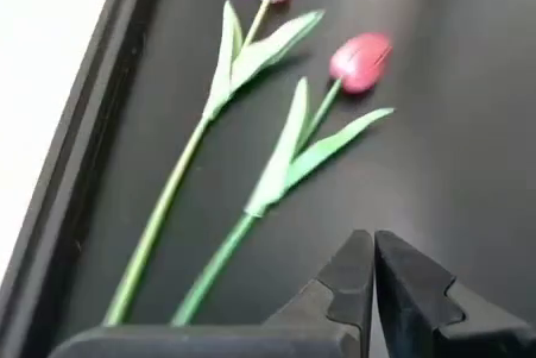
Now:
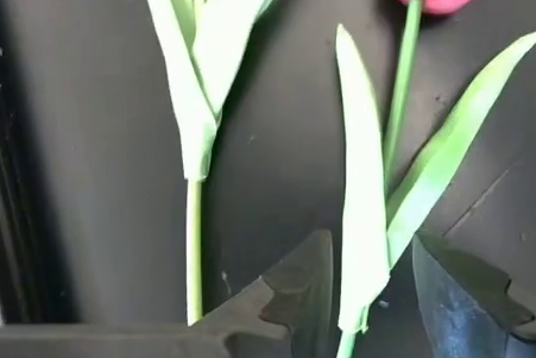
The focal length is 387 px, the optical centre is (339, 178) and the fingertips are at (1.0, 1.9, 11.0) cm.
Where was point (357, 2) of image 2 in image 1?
[320, 75]
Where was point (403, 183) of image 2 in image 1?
[304, 149]
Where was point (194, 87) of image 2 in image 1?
[226, 77]
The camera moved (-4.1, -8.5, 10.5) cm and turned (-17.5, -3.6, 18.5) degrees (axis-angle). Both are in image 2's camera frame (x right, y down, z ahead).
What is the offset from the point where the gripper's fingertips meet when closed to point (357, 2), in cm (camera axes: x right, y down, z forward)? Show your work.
In image 1: (320, 75)
Lens distortion: small
Corrected for the turn = (320, 75) rotated by (17.5, 3.6, -18.5) degrees = (286, -55)
Parallax in x = 286 - 357 = -71 px
Pixels from centre = 286 - 339 = -53 px
Depth = (focal length * move right - pixels from centre * move ahead) / parallax = (387 * (-4.1) - (-53) * 10.5) / (-71) = (-1586.7 - (-556.5)) / (-71) = -1030.2 / (-71) = 14.5 cm
Right of the camera = (x - centre x) * depth / focal length = (357 - 339) * 14.5 / 387 = 0.7 cm
Down from the camera = (y - centre y) * depth / focal length = (2 - 178) * 14.5 / 387 = -6.6 cm
From the fingertips = (right, down, depth) - fingertips = (0.7, -6.6, 14.5) - (1.0, 1.9, 11.0) = (-0.3, -8.5, 3.5) cm
Between the fingers? no
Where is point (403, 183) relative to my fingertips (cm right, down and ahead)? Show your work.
In image 1: (304, 149)
Lens distortion: small
Corrected for the turn = (304, 149) rotated by (17.5, 3.6, -18.5) degrees = (299, 36)
Parallax in y = 36 - 183 = -147 px
Pixels from centre = 36 - 178 = -142 px
Depth = (focal length * move down - pixels from centre * move ahead) / parallax = (387 * (-8.5) - (-142) * 10.5) / (-147) = (-3289.5 - (-1491)) / (-147) = -1798.5 / (-147) = 12.2 cm
Right of the camera = (x - centre x) * depth / focal length = (403 - 339) * 12.2 / 387 = 2.0 cm
Down from the camera = (y - centre y) * depth / focal length = (183 - 178) * 12.2 / 387 = 0.2 cm
From the fingertips = (right, down, depth) - fingertips = (2.0, 0.2, 12.2) - (1.0, 1.9, 11.0) = (1.0, -1.7, 1.2) cm
Between the fingers? no
